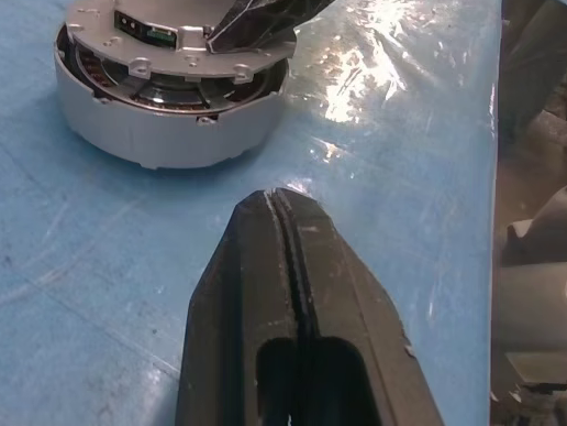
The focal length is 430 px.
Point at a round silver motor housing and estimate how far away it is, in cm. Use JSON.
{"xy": [158, 101], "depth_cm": 14.2}
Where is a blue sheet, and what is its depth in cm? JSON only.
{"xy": [39, 261], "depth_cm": 13.2}
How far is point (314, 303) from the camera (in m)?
0.063
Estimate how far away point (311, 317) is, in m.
0.062
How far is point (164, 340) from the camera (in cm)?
12.2
